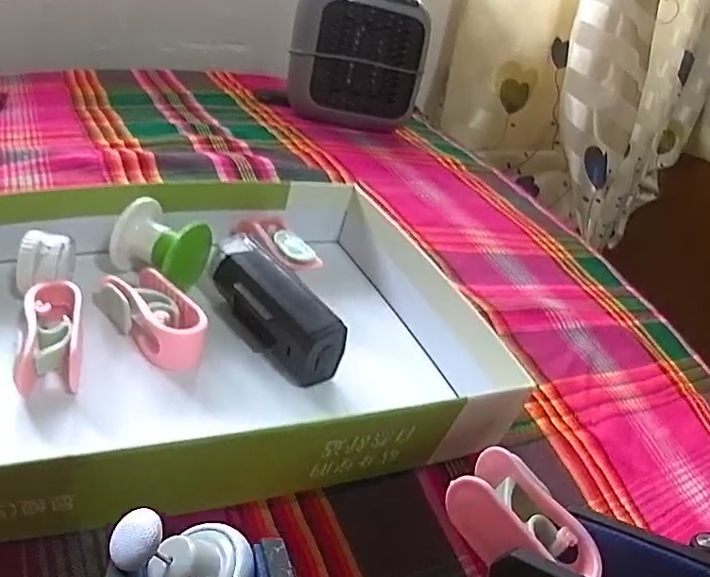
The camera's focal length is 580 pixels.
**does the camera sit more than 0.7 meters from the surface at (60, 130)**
no

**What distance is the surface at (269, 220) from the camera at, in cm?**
That's 27.3 centimeters.

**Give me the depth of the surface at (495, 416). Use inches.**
I'd estimate 8.1 inches.

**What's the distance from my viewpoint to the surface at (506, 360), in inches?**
Somewhere near 8.6 inches.

